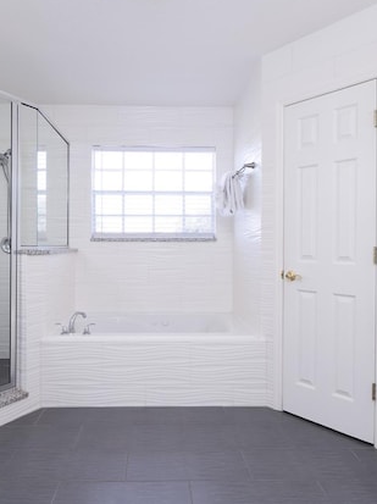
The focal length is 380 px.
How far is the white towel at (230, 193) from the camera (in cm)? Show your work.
Opposite edges: (231, 171), (231, 216)
Real size ≈ 36.5 cm
Apparent size = 216 - 171 = 45 px
Depth = focal length · real size / apparent size = 380 · 36.5 / 45 = 308.2 cm
